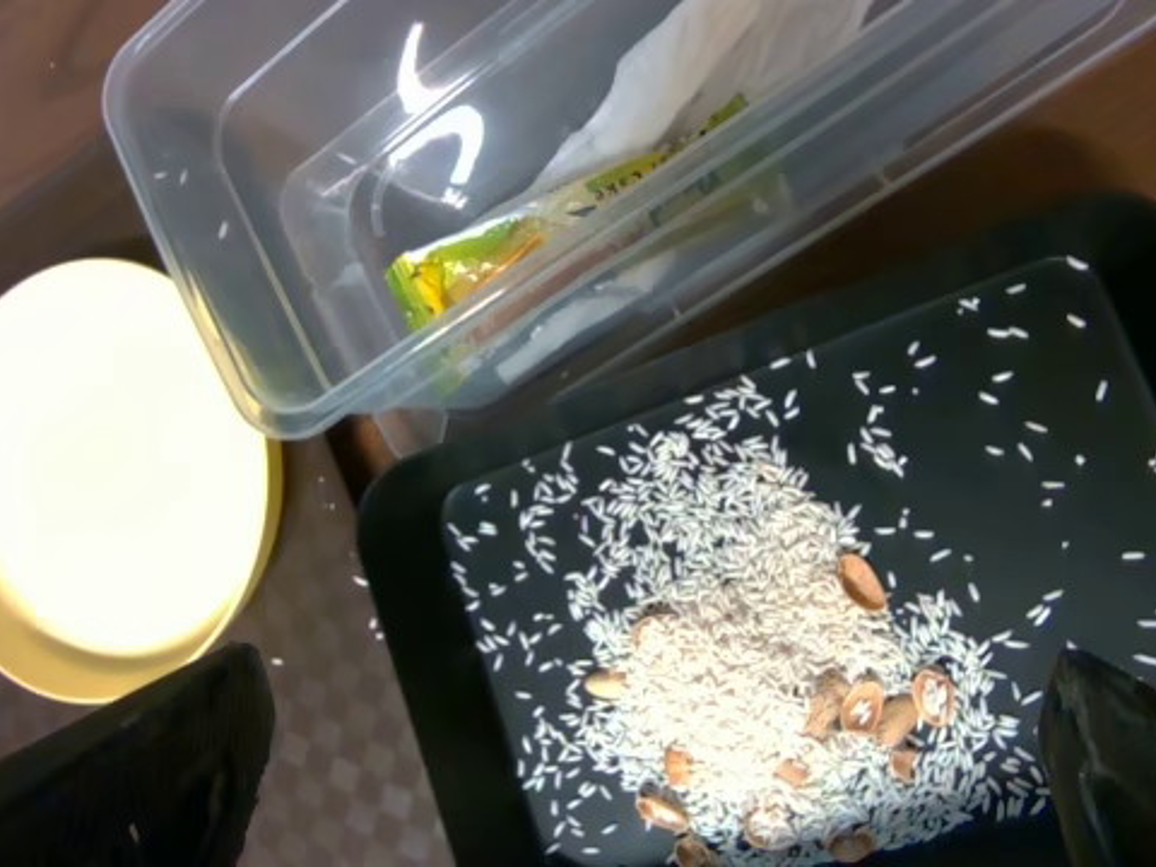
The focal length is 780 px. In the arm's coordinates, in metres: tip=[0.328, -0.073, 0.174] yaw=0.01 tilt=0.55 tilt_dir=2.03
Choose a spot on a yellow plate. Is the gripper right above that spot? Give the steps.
Yellow plate: at (99, 468)
Going straight down, the gripper lands at: (781, 562)
Error right in the picture ≈ -0.299 m
Error up in the picture ≈ 0.032 m
Picture right, in the arm's axes = (cos(yaw), sin(yaw)) = (cos(0.01), sin(0.01)) = (1.000, 0.010)
Picture up, in the arm's axes = (-sin(yaw), cos(yaw)) = (-0.010, 1.000)
Move = error right × picture right + error up × picture up = -0.299 × (1.000, 0.010) + 0.032 × (-0.010, 1.000) = (-0.299, 0.029) m
Target = tip + move = (0.328, -0.073) + (-0.299, 0.029) = (0.029, -0.044) m
Length of the move = √((-0.299)² + 0.029²) = 0.300 m
Lined up (within 0.02 m)? 0.300 ≥ 0.02, so no
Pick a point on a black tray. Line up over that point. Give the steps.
Black tray: at (1116, 229)
Going straight down, the gripper lands at: (781, 562)
Error right in the picture ≈ 0.099 m
Error up in the picture ≈ 0.100 m
Picture right, in the arm's axes = (cos(yaw), sin(yaw)) = (cos(0.01), sin(0.01)) = (1.000, 0.010)
Picture up, in the arm's axes = (-sin(yaw), cos(yaw)) = (-0.010, 1.000)
Move = error right × picture right + error up × picture up = 0.099 × (1.000, 0.010) + 0.100 × (-0.010, 1.000) = (0.098, 0.101) m
Target = tip + move = (0.328, -0.073) + (0.098, 0.101) = (0.426, 0.028) m
Length of the move = √(0.098² + 0.101²) = 0.141 m
Lined up before the move (within 0.02 m)? 0.141 ≥ 0.02, so no
